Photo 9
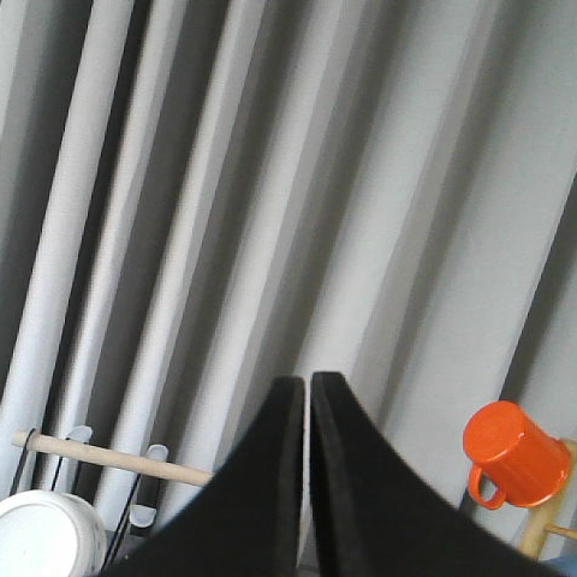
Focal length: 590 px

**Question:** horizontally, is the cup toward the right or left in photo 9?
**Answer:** right

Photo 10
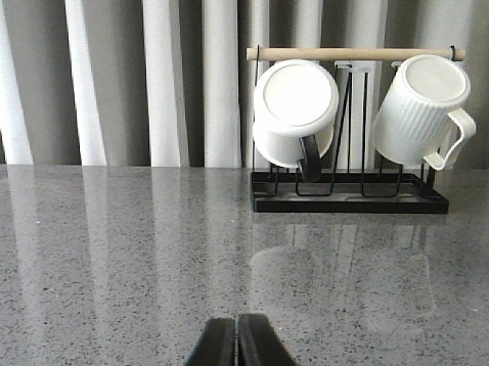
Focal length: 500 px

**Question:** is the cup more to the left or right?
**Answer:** right

